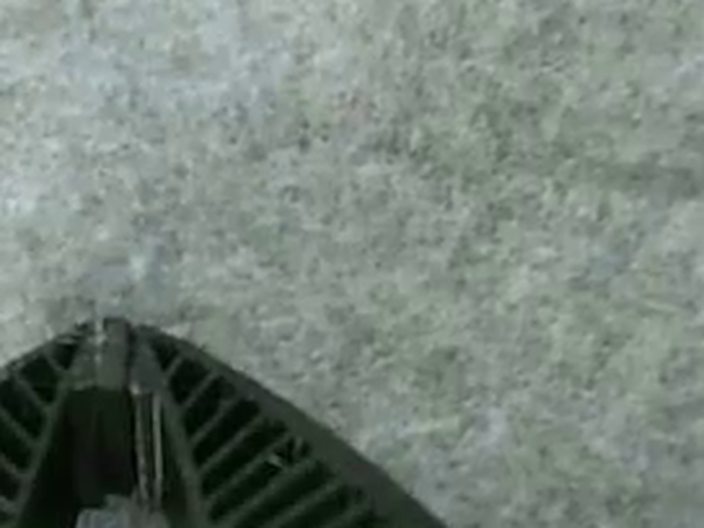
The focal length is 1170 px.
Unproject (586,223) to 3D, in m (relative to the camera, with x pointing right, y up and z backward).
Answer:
(0.024, 0.004, -0.126)

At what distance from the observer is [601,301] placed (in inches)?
5.01

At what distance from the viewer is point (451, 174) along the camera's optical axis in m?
0.123

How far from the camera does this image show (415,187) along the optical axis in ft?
0.402

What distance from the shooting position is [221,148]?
0.390ft

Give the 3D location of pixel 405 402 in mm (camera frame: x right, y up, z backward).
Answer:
(5, -14, -125)

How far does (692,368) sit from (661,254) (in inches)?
0.48

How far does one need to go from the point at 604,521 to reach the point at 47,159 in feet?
0.225

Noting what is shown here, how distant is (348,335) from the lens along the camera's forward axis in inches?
4.85

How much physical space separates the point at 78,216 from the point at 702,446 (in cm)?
6.9

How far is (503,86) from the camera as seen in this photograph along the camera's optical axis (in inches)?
4.83

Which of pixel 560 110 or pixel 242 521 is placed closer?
pixel 242 521

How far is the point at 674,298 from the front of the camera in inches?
5.06

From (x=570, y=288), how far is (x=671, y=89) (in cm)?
2.3

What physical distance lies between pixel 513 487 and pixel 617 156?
0.117 feet

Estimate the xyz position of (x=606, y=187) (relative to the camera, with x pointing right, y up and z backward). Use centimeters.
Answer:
(2.6, 0.8, -12.6)

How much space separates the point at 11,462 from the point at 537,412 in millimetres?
55

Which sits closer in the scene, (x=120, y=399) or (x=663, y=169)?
(x=120, y=399)

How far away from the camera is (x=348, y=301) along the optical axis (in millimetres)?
123

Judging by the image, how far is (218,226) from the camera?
12.0 centimetres
